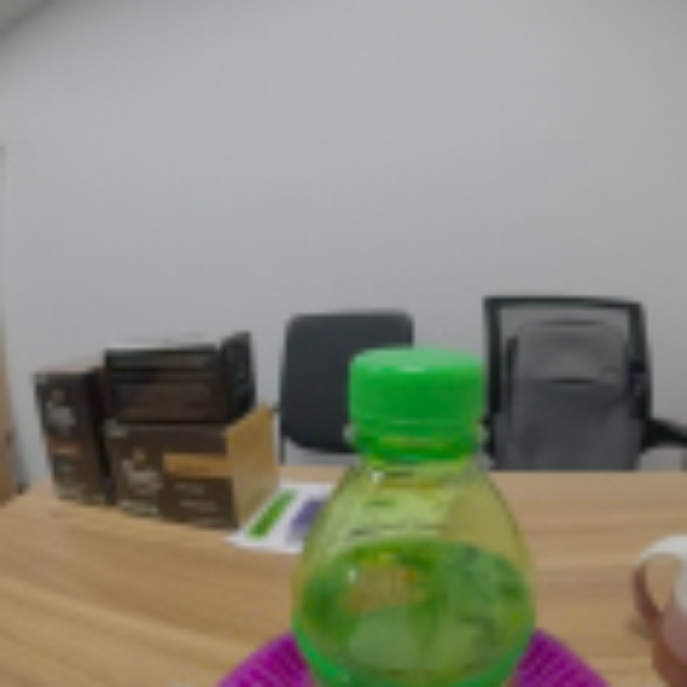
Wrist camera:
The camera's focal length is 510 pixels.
Question: What depth does the camera see the wooden table at (78, 614) at? A rough figure will do. Tell me briefly.
Answer: The wooden table at (78, 614) sits 0.3 m from the camera.

Question: What depth does the camera see the surface at (369, 346) at? A rough figure will do. Tell me briefly.
Answer: The surface at (369, 346) sits 1.4 m from the camera.

Question: What depth does the camera see the surface at (259, 241) at? A rough figure will do. Tell me briefly.
Answer: The surface at (259, 241) sits 1.7 m from the camera.

Question: What depth does the camera see the surface at (148, 32) at? A rough figure will do. Tell me briefly.
Answer: The surface at (148, 32) sits 1.7 m from the camera.

Question: What depth does the camera see the surface at (427, 20) at? A rough figure will do. Tell me briefly.
Answer: The surface at (427, 20) sits 1.4 m from the camera.

